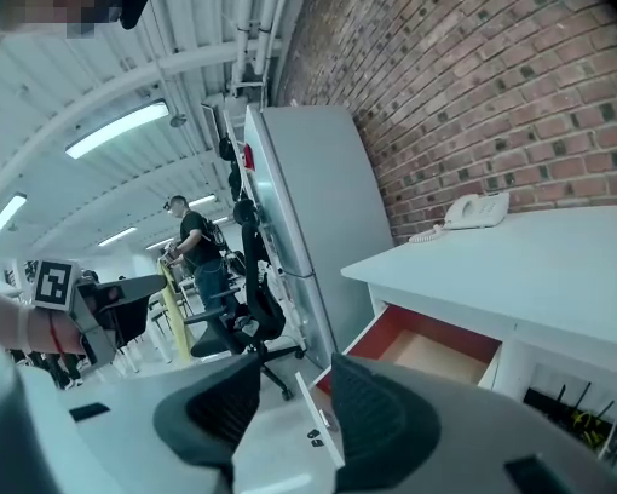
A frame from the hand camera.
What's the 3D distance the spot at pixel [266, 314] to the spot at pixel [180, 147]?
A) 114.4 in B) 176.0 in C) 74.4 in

A

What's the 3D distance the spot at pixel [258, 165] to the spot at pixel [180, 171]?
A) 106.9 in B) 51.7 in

A

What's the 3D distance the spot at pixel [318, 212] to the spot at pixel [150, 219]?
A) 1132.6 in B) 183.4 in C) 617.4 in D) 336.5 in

B

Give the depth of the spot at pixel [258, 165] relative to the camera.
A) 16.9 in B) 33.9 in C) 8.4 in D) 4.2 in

B

